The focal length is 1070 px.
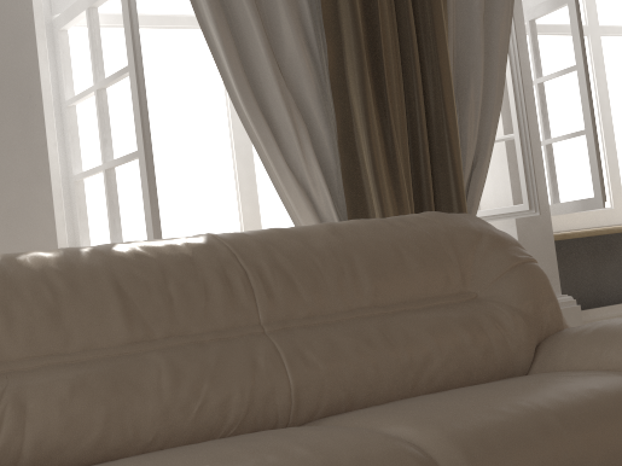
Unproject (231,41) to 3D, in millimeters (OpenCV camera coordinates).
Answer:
(-248, -597, 3317)

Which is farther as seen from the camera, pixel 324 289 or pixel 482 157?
pixel 482 157

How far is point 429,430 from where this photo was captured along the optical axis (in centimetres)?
199

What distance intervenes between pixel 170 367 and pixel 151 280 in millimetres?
218

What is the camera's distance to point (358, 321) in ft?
8.25

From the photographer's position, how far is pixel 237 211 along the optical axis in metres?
4.25

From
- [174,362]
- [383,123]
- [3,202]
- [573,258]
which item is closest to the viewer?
[174,362]

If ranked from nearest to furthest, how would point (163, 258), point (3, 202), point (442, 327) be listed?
point (163, 258)
point (442, 327)
point (3, 202)

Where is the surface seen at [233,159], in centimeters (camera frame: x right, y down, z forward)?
(-31, -29, 425)

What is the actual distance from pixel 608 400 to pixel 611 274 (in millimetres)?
3095

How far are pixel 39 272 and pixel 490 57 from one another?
219 centimetres

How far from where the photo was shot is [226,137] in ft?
14.0

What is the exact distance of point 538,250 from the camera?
4.41 m

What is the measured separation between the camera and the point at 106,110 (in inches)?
142

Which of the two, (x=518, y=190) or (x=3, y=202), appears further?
(x=518, y=190)

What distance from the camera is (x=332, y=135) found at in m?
3.53

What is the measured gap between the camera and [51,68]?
388 cm

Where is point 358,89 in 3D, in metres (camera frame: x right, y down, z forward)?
(0.15, -0.46, 3.41)

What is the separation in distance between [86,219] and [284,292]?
1.59m

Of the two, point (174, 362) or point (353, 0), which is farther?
point (353, 0)

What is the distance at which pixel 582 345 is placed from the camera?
8.54 feet

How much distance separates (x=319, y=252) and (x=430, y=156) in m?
1.18

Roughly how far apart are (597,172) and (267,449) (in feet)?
9.30
